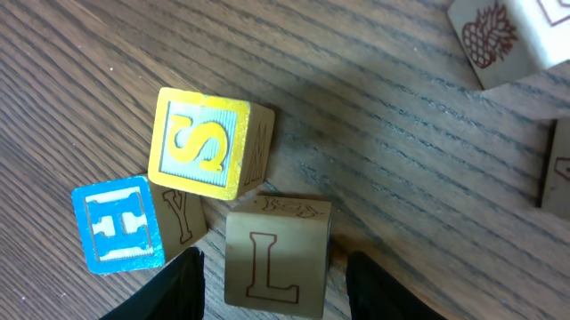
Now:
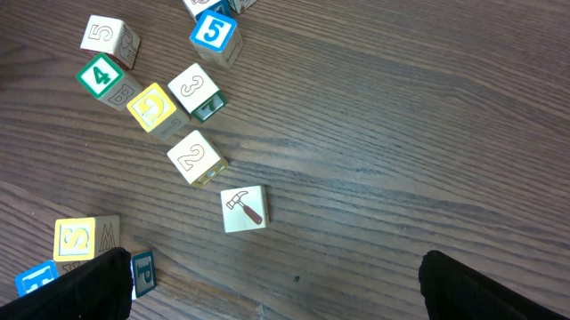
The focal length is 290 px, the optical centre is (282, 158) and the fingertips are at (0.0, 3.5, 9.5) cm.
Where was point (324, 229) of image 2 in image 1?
out of view
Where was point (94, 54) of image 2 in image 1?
out of view
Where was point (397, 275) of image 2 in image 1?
out of view
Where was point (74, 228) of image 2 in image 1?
[199, 116]
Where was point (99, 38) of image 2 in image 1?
out of view
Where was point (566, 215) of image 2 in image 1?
out of view
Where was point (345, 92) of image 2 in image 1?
out of view
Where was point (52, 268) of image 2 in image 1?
[142, 194]
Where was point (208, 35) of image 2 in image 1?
out of view
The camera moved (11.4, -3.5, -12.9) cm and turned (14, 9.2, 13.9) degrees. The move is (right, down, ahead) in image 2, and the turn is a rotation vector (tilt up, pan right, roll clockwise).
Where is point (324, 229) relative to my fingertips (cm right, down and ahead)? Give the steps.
Match in image 1: out of view, so can't triangulate
Depth: about 23.2 cm
Right of the camera = (x - centre x) * depth / focal length = (324 - 282) * 23.2 / 290 = 3.4 cm
Down from the camera = (y - centre y) * depth / focal length = (229 - 158) * 23.2 / 290 = 5.7 cm
From the fingertips = (right, down, depth) - fingertips = (3.4, 5.7, 23.2) - (0.0, 3.5, 9.5) = (3.4, 2.2, 13.7) cm
Would the fingertips close on that exact spot? no
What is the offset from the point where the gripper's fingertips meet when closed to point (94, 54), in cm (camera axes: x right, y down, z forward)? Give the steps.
Match in image 1: out of view, so can't triangulate
Depth: about 24.2 cm
Right of the camera: about -15.9 cm
Down from the camera: about -8.8 cm
From the fingertips = (right, down, depth) - fingertips = (-15.9, -8.8, 24.2) - (0.0, 3.5, 9.5) = (-15.9, -12.3, 14.7) cm
Would the fingertips close on that exact spot? no
